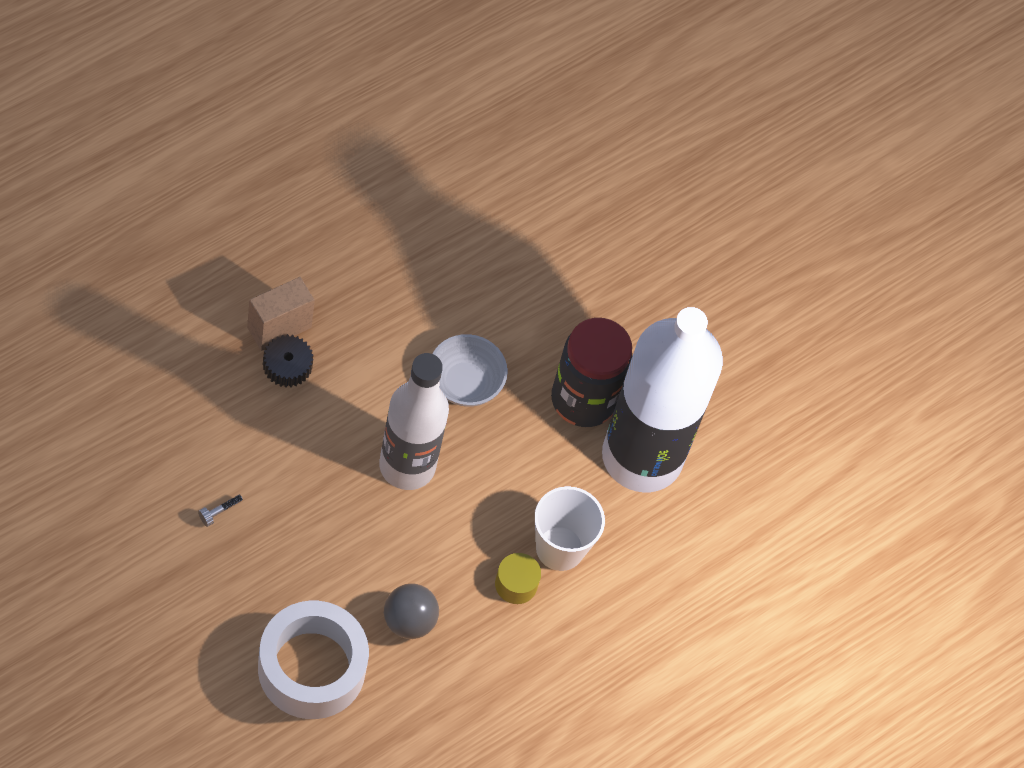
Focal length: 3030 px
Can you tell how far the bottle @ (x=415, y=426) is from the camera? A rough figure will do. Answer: about 303cm
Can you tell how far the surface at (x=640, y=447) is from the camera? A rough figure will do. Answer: about 310cm
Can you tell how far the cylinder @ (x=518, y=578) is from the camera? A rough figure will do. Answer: about 310cm
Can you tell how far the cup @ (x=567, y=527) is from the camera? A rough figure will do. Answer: about 316cm
